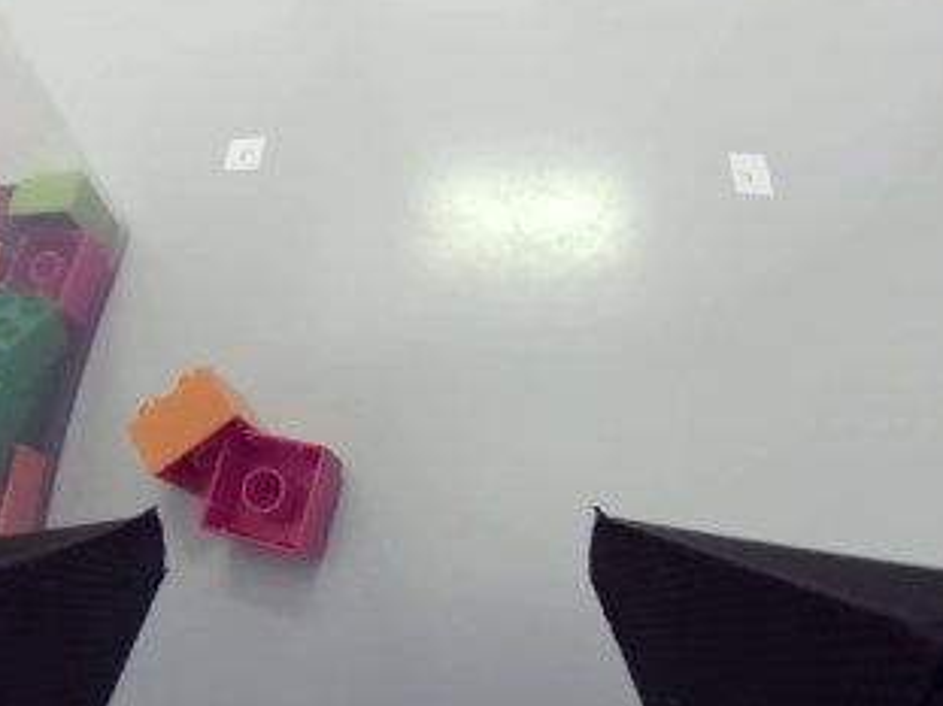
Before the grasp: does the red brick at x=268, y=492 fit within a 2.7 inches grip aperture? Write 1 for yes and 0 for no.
1
